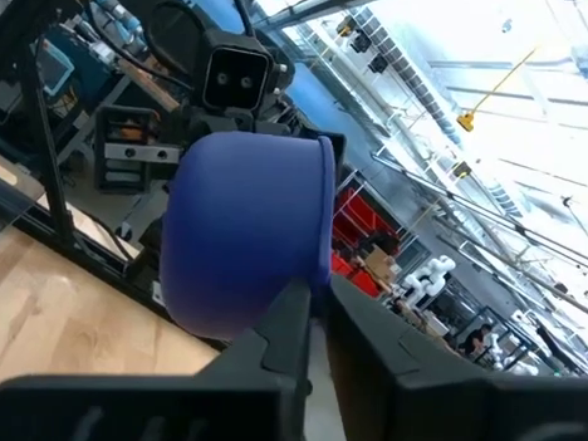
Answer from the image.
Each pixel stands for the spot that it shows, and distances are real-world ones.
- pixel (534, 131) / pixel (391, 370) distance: 15.7 ft
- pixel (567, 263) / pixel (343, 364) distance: 19.2 ft
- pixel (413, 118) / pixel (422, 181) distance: 2.7 ft
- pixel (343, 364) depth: 0.3 ft
